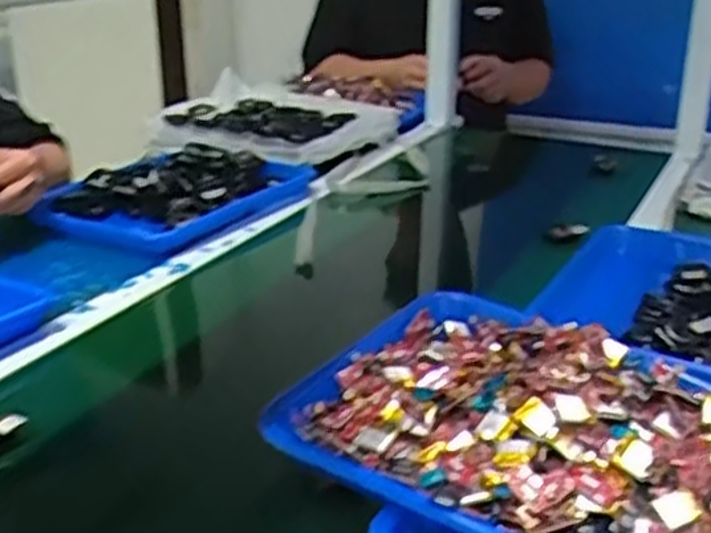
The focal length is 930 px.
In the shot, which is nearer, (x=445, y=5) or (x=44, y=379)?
(x=445, y=5)

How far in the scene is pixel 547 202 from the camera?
1.382m

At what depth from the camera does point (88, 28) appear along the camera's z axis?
225.5 cm

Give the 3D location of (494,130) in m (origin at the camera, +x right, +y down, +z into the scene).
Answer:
(0.277, -0.271, 1.841)

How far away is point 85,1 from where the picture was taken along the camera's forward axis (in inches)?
87.17

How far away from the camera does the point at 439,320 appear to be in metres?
0.689

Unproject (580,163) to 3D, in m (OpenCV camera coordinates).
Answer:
(0.321, -0.147, 1.314)

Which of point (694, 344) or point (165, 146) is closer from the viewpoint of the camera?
point (694, 344)

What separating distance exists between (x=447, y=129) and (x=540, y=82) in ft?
1.353

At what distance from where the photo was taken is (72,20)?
7.414ft

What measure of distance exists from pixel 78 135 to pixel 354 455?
2.066m

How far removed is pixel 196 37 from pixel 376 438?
1.834 meters

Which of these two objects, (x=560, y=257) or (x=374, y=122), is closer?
(x=560, y=257)

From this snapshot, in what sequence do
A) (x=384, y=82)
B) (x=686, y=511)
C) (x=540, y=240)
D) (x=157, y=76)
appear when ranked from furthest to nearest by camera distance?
(x=157, y=76) → (x=384, y=82) → (x=540, y=240) → (x=686, y=511)

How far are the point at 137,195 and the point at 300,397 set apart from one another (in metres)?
0.679

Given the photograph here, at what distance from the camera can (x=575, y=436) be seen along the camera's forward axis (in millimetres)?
521

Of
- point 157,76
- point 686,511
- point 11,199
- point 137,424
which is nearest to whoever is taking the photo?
point 686,511

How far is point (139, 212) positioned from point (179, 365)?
1.467 metres

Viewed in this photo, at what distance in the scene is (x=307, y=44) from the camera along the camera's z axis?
202.4cm

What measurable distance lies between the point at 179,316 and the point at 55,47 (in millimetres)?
764

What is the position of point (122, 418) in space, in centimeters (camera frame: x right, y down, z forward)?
(-61.4, 40.1, 248.4)

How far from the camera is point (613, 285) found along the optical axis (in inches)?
43.26

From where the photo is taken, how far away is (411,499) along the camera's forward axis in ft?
1.605
